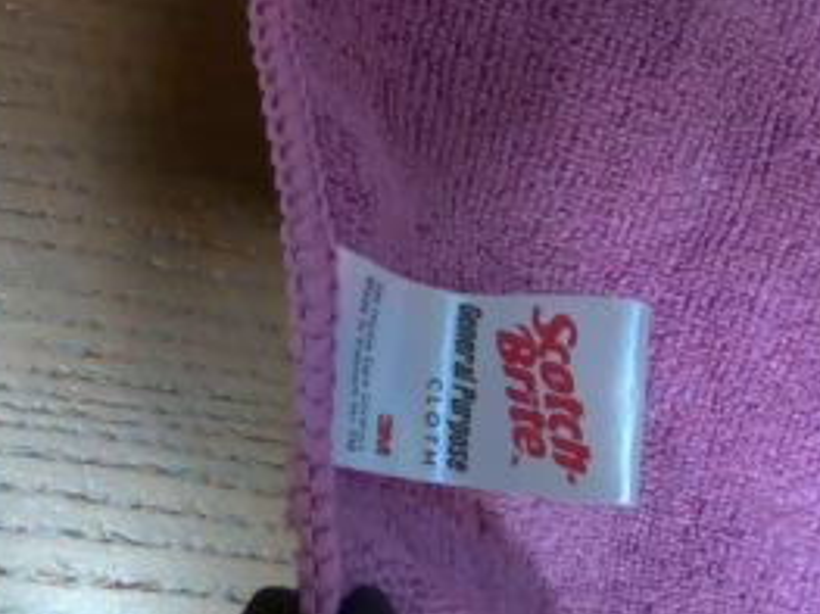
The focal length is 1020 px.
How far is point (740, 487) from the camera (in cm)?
14.5
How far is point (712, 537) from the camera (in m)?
0.146
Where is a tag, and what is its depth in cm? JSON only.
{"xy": [487, 384], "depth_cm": 13.4}
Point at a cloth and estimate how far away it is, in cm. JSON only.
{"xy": [781, 14], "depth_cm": 13.2}
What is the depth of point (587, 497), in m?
0.137
